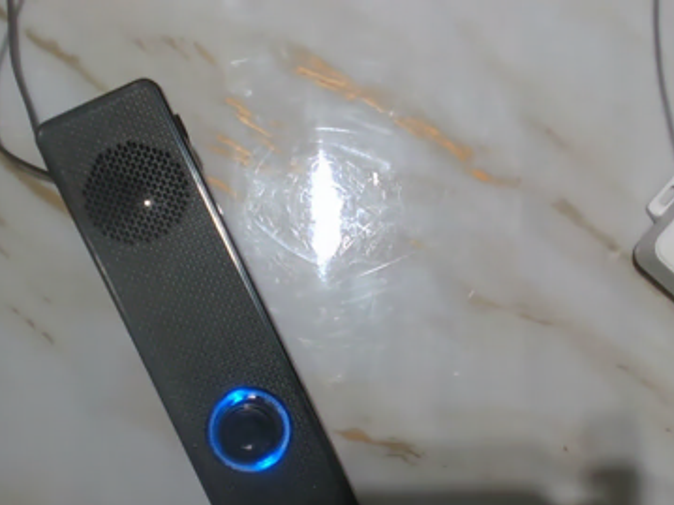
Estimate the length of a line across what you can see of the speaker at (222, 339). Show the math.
Real size ≈ 5.8 cm
Opposite edges: (150, 375), (268, 318)
Size in the image = √((268 − 150)² + (375 − 318)²) = 131 px
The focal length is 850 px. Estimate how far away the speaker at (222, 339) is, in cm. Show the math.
Depth = focal length × real size / size in the image = 850 × 5.8 / 131 = 37.6 cm
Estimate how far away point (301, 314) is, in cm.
42.8
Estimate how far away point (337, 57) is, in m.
0.426
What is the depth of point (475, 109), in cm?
42.6
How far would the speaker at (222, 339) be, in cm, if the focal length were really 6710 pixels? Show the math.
Depth = focal length × real size / size in the image = 6710 × 5.8 / 131 = 297.1 cm
